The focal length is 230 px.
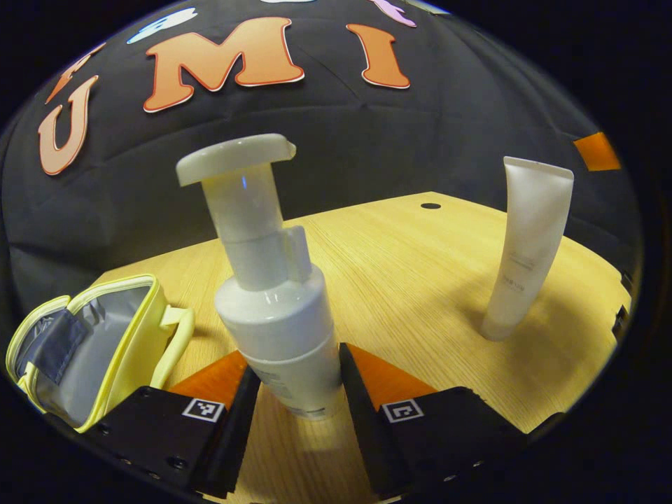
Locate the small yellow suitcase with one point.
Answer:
(92, 342)

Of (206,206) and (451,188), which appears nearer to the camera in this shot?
(206,206)

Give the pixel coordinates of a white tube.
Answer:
(523,252)

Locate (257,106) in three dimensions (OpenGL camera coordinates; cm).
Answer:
(-17.1, 40.4, -40.8)

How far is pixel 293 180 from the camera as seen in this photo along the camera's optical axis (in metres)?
0.544

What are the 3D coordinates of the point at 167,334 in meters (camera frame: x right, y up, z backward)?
(-0.198, -0.115, -0.195)

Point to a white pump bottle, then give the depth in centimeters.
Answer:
(276,316), 7.2 centimeters

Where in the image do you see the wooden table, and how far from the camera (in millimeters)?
(415, 266), 320 millimeters

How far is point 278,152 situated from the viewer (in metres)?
0.064

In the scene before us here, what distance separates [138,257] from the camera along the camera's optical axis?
1.555 feet

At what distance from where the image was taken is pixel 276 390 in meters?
0.099

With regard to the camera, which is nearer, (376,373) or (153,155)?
(376,373)

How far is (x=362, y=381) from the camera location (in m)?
0.091

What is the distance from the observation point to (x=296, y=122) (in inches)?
17.90

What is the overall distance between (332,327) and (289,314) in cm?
3.2

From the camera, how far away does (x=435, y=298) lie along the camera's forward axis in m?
0.253

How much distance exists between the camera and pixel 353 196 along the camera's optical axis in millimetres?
618

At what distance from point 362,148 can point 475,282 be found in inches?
18.36

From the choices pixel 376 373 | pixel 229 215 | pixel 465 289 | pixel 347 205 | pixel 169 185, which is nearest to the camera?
pixel 229 215

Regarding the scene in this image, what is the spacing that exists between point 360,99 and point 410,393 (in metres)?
0.646

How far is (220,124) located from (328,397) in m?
0.583
